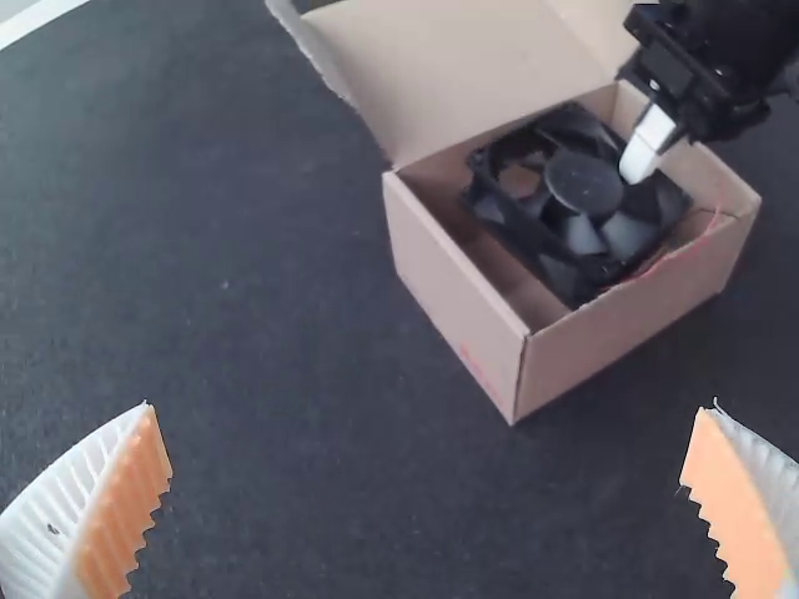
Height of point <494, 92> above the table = 9.8 centimetres
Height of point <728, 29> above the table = 20.0 centimetres
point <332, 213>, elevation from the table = 0.0 centimetres
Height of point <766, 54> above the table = 19.7 centimetres
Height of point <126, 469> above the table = 24.2 centimetres
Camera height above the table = 34.3 centimetres
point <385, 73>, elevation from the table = 11.1 centimetres
